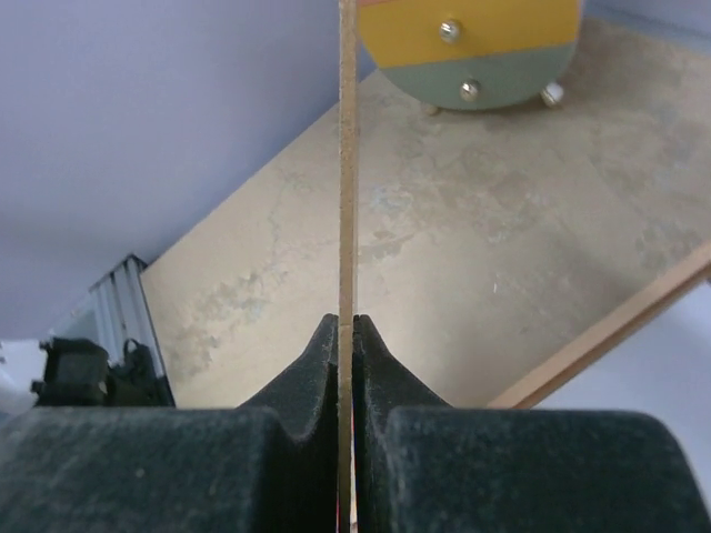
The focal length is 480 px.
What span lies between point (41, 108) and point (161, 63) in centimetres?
15.8

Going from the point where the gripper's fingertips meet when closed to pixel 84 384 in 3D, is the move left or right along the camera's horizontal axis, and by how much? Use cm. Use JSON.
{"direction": "left", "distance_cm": 28.0}

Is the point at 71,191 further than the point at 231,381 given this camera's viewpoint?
Yes

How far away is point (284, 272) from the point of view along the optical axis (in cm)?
61.6

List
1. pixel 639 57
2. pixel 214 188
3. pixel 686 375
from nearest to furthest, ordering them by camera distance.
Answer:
pixel 686 375
pixel 639 57
pixel 214 188

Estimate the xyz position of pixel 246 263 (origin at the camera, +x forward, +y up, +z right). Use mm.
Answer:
(660, 4, -150)

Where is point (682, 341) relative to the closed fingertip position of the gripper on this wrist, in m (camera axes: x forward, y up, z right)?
(0.225, -0.041, 0.258)

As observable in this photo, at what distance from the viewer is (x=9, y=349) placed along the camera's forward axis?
46.6 cm

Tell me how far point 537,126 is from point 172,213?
0.554 m

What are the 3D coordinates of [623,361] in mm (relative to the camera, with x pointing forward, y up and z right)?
(387, -77, 216)

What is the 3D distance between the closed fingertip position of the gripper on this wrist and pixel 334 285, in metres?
0.417

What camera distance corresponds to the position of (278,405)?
3.12 inches

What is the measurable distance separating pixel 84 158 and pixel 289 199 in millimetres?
287

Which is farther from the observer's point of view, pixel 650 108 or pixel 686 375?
pixel 650 108

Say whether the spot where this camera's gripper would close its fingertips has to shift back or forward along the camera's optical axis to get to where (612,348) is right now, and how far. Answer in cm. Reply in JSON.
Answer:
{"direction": "forward", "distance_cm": 24.6}

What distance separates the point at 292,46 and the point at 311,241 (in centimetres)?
29.8

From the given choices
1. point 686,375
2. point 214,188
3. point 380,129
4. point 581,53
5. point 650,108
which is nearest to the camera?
point 686,375

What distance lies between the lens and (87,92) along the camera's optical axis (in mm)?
613

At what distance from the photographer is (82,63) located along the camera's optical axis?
1.942ft

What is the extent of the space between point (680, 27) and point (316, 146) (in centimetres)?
46.2

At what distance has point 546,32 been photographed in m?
0.456

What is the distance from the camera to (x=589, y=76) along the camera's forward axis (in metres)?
0.547

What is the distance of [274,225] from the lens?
0.671 meters

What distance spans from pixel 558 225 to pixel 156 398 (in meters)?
0.510

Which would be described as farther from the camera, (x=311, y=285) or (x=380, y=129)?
(x=380, y=129)

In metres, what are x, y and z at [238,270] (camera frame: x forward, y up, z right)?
(0.660, -0.005, -0.161)

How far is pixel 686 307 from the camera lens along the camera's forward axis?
0.385 metres
